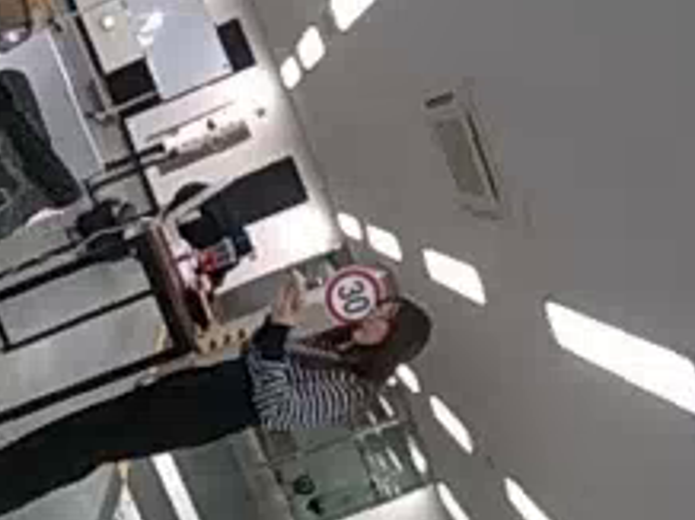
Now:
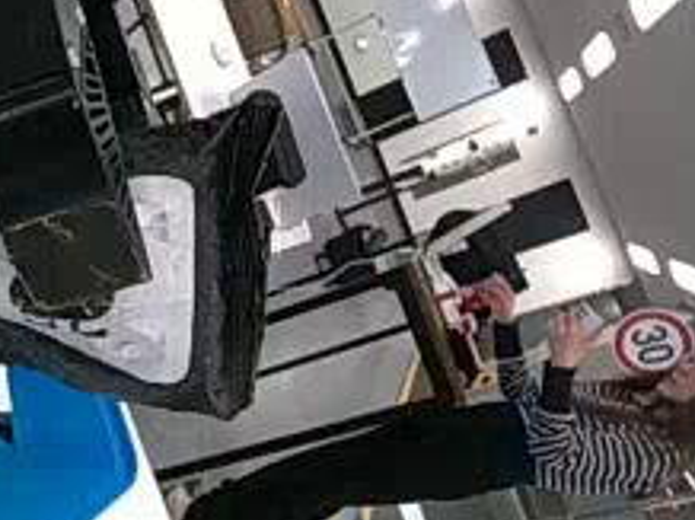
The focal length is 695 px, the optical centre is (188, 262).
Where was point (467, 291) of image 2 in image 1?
[201, 255]
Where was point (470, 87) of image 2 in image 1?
[206, 70]
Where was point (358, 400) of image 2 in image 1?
[114, 365]
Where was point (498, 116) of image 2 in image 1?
[231, 98]
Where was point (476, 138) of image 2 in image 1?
[213, 118]
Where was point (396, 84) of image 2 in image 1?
[140, 63]
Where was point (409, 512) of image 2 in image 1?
[161, 462]
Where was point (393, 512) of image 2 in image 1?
[147, 463]
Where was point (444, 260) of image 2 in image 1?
[181, 227]
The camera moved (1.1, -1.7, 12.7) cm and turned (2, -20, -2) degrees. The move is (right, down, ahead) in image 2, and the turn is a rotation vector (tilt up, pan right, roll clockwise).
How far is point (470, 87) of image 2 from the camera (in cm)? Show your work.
Same point in image 1: (206, 70)
Lens distortion: small
With the camera's turn undone = (206, 70) rotated by (-2, 20, 2) degrees = (467, 88)
Shift in x = 467 - 470 = -3 px, too small to triangulate
Depth ~ 694.6 cm
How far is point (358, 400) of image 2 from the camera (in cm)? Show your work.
Same point in image 1: (114, 365)
Lens distortion: small
With the camera's turn undone = (114, 365) rotated by (-2, 20, 2) degrees = (356, 395)
Shift in y = 395 - 400 = -5 px, too small to triangulate
Depth ~ 474.5 cm
